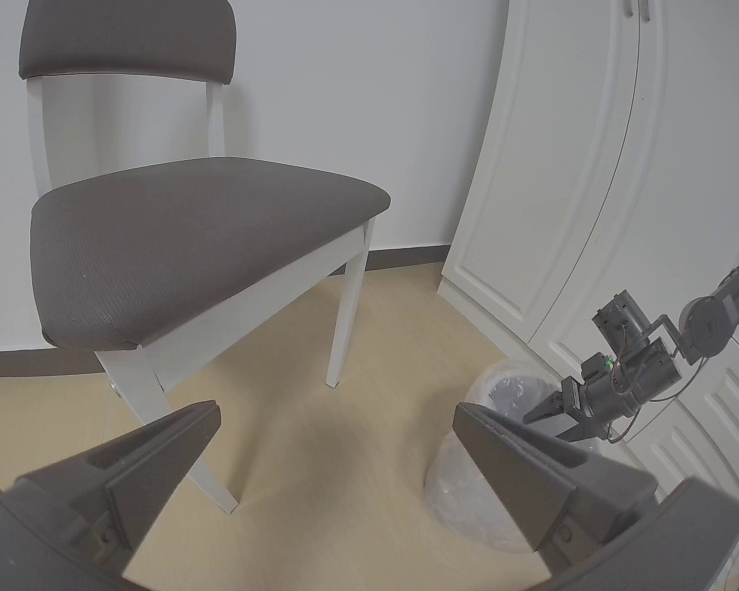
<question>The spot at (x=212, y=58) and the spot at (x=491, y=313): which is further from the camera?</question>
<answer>spot at (x=491, y=313)</answer>
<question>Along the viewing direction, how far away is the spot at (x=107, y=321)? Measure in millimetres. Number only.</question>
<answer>76</answer>
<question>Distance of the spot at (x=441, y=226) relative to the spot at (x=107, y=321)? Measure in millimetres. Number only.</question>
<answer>1182</answer>
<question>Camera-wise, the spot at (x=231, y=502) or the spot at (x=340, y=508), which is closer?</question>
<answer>spot at (x=231, y=502)</answer>
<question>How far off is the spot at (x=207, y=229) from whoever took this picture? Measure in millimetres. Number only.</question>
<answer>149</answer>
